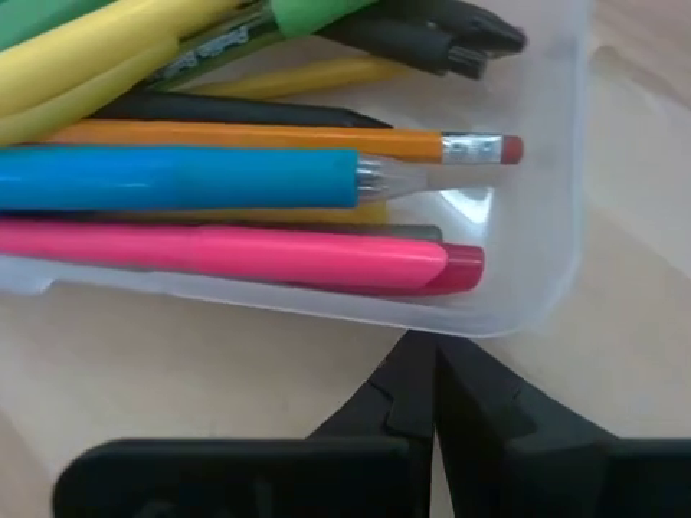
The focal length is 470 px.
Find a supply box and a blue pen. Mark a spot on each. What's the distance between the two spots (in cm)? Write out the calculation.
Supply box: pixel (546, 274), depth ~ 11.1 cm
Blue pen: pixel (141, 174), depth ~ 9.3 cm
Offset across the image ~ 8.9 cm
Depth offset = 11.1 - 9.3 = 1.8 cm
Total distance = sqrt(offset across the image**2 + depth offset**2) = sqrt(8.9**2 + 1.8**2) = 9.1 cm
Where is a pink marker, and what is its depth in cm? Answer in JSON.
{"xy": [199, 252], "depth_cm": 9.4}
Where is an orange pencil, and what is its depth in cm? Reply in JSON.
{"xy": [256, 137], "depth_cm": 10.2}
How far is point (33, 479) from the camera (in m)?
0.11
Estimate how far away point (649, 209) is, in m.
0.12
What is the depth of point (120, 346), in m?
0.12
